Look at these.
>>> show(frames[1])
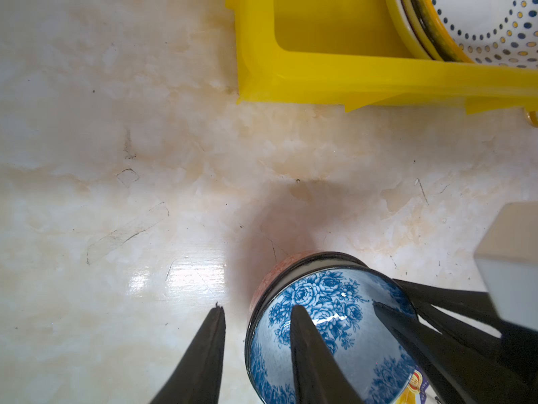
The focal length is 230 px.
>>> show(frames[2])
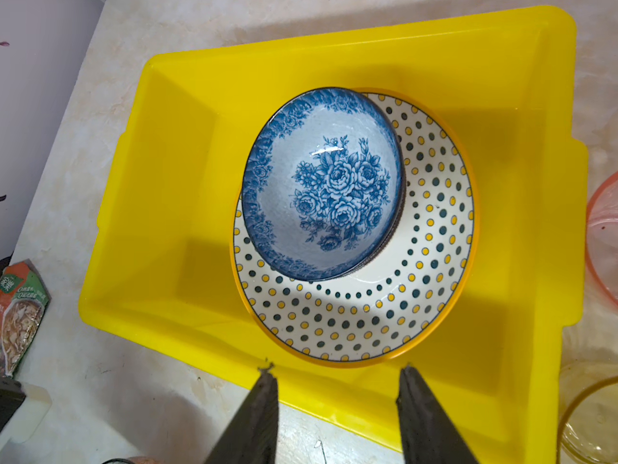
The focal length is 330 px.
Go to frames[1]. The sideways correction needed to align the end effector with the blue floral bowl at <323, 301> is 2.5 inches right.
